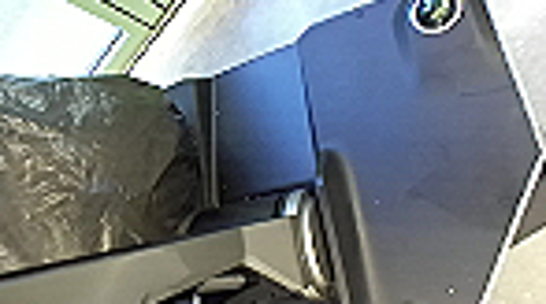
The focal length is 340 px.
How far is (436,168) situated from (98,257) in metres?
0.354

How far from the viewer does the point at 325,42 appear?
470mm

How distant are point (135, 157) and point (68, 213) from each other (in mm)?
88

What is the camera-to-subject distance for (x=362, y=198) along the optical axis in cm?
41.2

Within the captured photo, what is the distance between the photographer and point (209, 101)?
1.917 feet

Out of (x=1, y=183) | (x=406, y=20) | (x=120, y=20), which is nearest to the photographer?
(x=1, y=183)

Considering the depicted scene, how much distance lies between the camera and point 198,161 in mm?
536

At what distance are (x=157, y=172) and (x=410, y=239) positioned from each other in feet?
0.971

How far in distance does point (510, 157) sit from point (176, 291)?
0.358m

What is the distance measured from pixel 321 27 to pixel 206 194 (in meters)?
0.296

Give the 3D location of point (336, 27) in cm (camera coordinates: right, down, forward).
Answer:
(8.5, -17.0, 46.5)

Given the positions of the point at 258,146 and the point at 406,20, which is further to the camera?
the point at 258,146

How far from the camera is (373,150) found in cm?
41.8

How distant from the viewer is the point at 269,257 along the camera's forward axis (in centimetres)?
30.2

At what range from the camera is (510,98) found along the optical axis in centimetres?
37.1

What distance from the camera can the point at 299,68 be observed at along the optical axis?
495 millimetres

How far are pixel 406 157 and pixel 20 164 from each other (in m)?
0.395

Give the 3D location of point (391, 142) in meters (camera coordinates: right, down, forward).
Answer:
(0.143, -0.011, 0.411)

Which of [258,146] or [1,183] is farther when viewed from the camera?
[258,146]

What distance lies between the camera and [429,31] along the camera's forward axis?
16.22 inches

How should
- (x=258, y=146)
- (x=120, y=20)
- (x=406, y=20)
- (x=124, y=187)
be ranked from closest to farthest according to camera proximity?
(x=124, y=187), (x=406, y=20), (x=258, y=146), (x=120, y=20)

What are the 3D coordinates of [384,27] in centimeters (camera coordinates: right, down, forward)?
(14.1, -15.8, 43.5)

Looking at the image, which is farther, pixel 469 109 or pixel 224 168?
pixel 224 168
